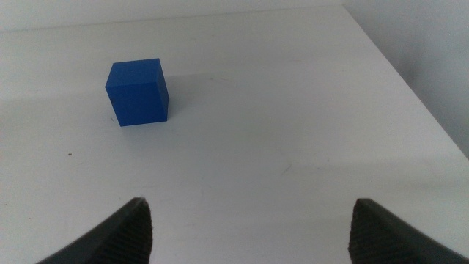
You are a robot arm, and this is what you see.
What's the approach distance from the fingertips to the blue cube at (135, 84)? 23.2 cm
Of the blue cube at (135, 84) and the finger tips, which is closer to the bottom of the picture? the finger tips
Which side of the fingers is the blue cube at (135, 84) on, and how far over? 10.8 cm to the left
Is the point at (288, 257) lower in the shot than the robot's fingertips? yes
